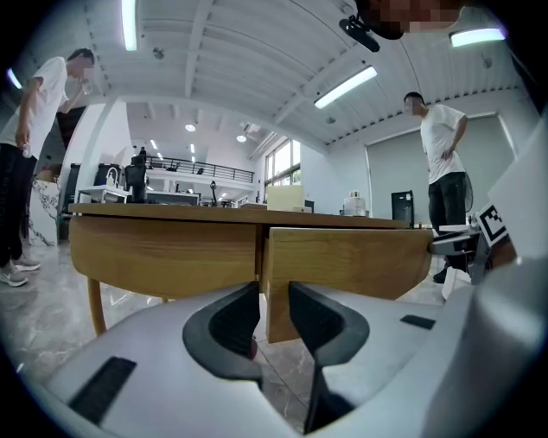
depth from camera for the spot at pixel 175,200 ~150.3 cm
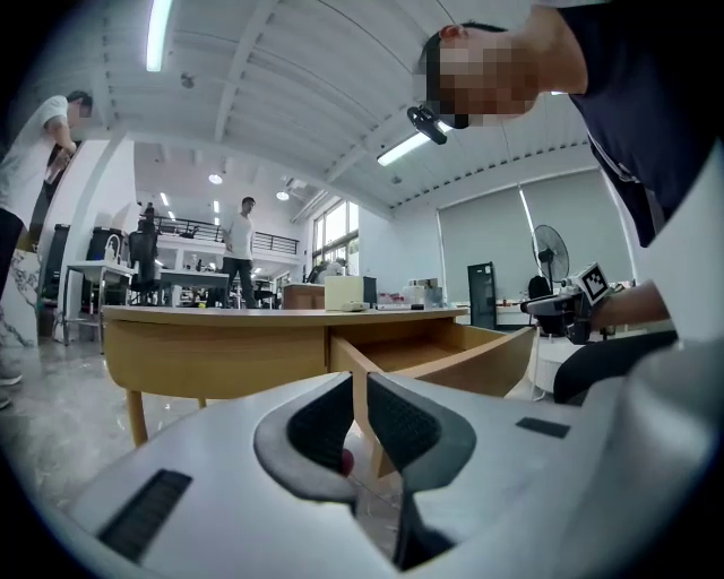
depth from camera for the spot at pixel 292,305 ~208.4 cm
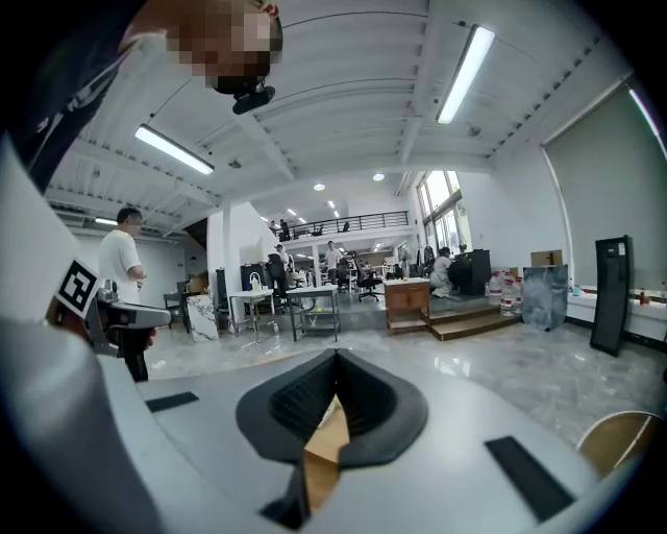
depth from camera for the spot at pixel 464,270 ~251.0 cm
